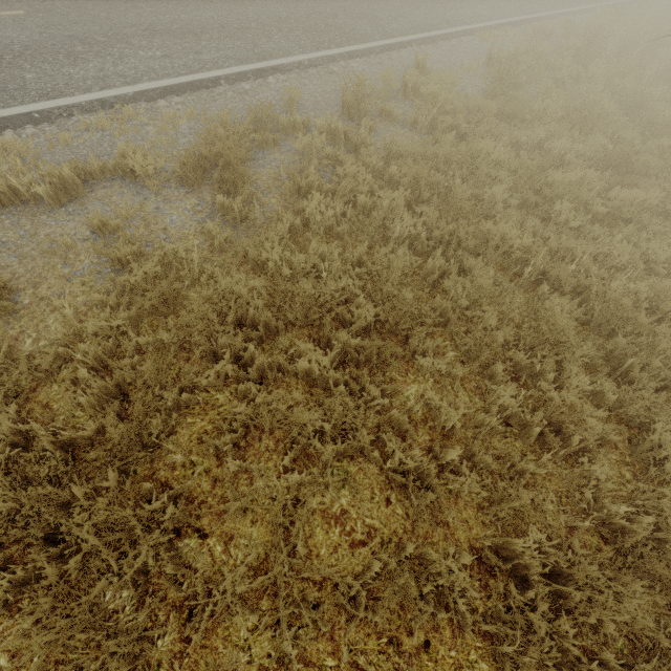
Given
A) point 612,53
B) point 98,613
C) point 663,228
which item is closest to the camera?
point 98,613

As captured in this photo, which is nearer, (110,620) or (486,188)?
(110,620)

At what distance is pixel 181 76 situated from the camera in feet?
20.7

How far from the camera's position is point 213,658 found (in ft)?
7.61

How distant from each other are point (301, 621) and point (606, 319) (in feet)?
15.2

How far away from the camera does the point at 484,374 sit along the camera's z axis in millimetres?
3764

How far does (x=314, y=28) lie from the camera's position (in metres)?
8.40

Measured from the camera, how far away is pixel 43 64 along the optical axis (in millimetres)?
5793

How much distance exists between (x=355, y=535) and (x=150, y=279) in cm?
337

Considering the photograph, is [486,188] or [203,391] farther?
[486,188]

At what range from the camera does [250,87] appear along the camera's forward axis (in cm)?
669

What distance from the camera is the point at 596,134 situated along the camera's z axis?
6.75 metres

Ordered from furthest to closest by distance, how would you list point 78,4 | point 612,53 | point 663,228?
point 612,53 > point 78,4 > point 663,228

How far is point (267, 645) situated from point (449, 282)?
3731 millimetres

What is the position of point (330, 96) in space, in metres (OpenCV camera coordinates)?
(-0.10, -4.91, 6.91)

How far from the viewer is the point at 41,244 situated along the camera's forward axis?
391cm

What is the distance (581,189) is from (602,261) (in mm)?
1217

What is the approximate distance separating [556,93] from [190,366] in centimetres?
907

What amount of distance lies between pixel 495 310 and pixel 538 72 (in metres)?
8.62

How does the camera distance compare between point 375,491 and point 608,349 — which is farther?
point 608,349

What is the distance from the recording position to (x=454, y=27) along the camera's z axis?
10086mm

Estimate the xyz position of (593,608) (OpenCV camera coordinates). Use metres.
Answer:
(1.81, 1.91, 2.35)

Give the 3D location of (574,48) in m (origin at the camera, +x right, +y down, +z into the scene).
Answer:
(7.19, -8.64, 10.11)
